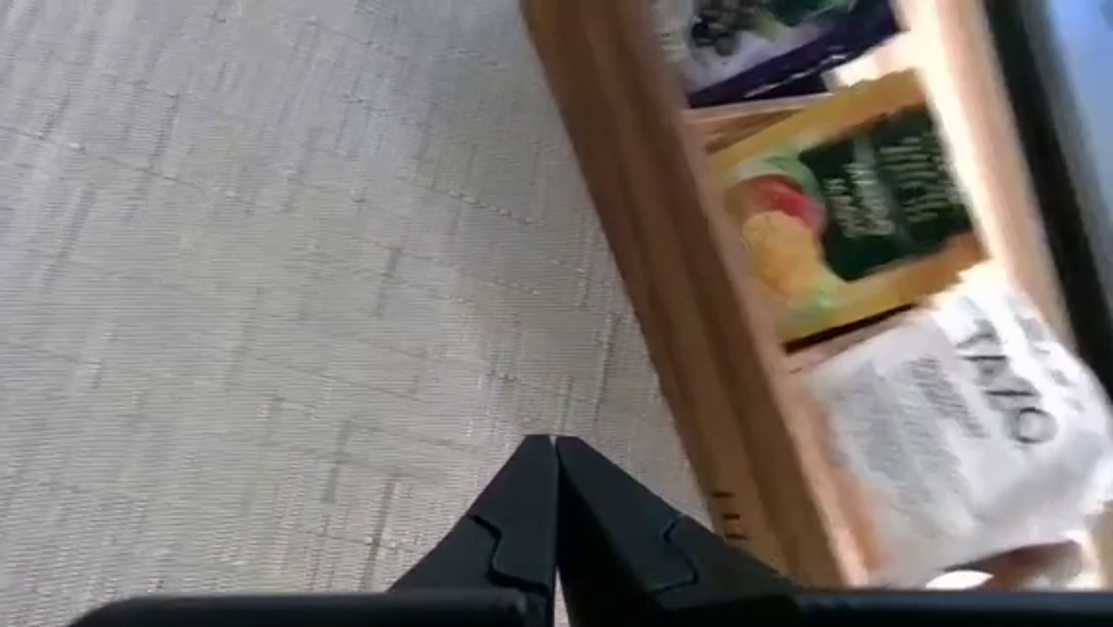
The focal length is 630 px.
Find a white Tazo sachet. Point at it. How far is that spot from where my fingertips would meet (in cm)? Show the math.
Where the fingertips would meet: at (562, 461), depth ≈ 10.9 cm
White Tazo sachet: at (964, 402), depth ≈ 17.7 cm
Forward = object depth − fingertip depth = 17.7 − 10.9 = 6.8 cm
Right of the fingertips ≈ 12.0 cm
Down from the fingertips ≈ -0.5 cm
Total distance = √(forward² + right² + down²) = √(6.8² + 12.0² + (-0.5)²) = 13.8 cm
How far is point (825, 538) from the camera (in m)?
0.18
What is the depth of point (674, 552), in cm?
6.5
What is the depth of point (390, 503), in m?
0.18
